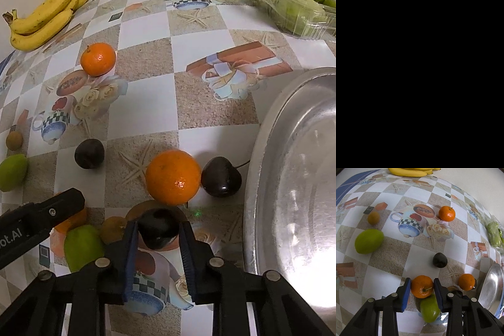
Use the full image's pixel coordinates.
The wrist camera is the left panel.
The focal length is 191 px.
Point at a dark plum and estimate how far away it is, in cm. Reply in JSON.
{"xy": [158, 229], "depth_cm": 12.2}
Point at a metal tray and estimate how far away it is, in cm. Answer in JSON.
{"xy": [257, 182], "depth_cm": 9.6}
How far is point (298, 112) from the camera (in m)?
0.107
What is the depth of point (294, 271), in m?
0.102
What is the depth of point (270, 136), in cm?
9.9
